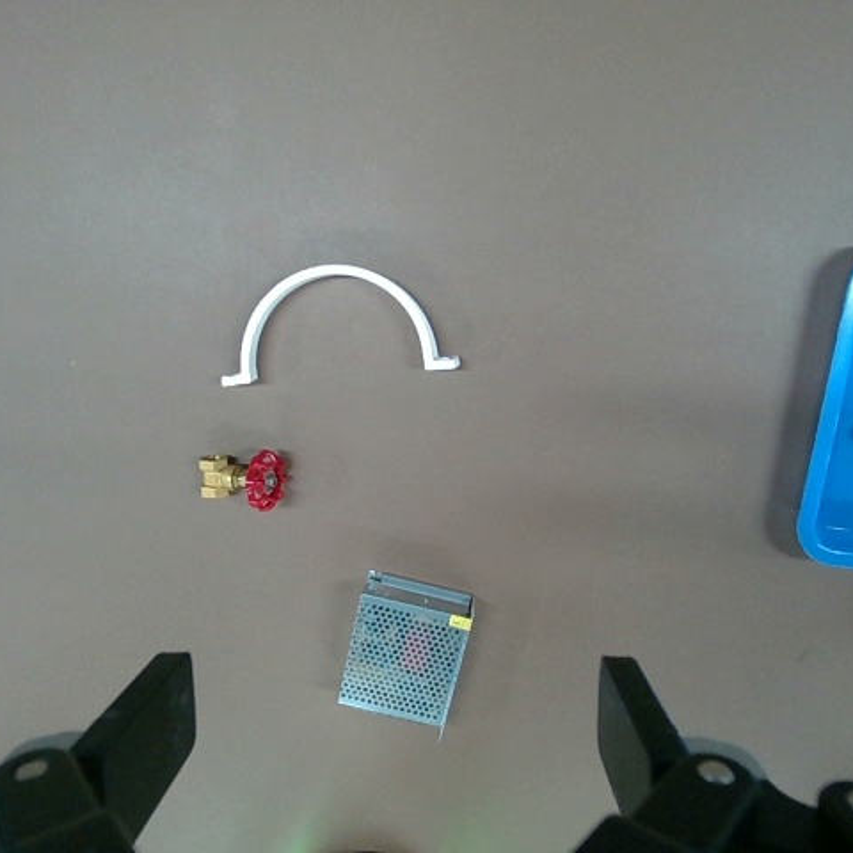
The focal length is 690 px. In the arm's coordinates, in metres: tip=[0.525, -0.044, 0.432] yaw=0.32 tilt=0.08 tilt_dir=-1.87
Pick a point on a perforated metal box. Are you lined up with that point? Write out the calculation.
Perforated metal box: pixel (411, 622)
Going straight down, the gripper lands at: (451, 427)
Error right in the image ≈ -0.038 m
Error up in the image ≈ -0.166 m
Image right, in the arm's axes = (cos(yaw), sin(yaw)) = (cos(0.32), sin(0.32)) = (0.949, 0.315)
Image up, in the arm's axes = (-sin(yaw), cos(yaw)) = (-0.315, 0.949)
Move = error right * image right + error up * image up = -0.038 * (0.949, 0.315) + (-0.166) * (-0.315, 0.949) = (0.016, -0.170) m
New position = tip + move = (0.525, -0.044) + (0.016, -0.170) = (0.541, -0.214) m
Length of the move = sqrt(0.016^2 + (-0.170)^2) = 0.171 m
Lined up (within 0.02 m)? 0.171 >= 0.02, so no
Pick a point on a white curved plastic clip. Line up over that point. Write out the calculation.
White curved plastic clip: pixel (333, 271)
Going straight down, the gripper lands at: (451, 427)
Error right in the image ≈ -0.093 m
Error up in the image ≈ 0.133 m
Image right, in the arm's axes = (cos(yaw), sin(yaw)) = (cos(0.32), sin(0.32)) = (0.949, 0.315)
Image up, in the arm's axes = (-sin(yaw), cos(yaw)) = (-0.315, 0.949)
Move = error right * image right + error up * image up = -0.093 * (0.949, 0.315) + 0.133 * (-0.315, 0.949) = (-0.130, 0.097) m
New position = tip + move = (0.525, -0.044) + (-0.130, 0.097) = (0.395, 0.053) m
Length of the move = sqrt((-0.130)^2 + 0.097^2) = 0.162 m
Lined up before moving (within 0.02 m)? 0.162 >= 0.02, so no
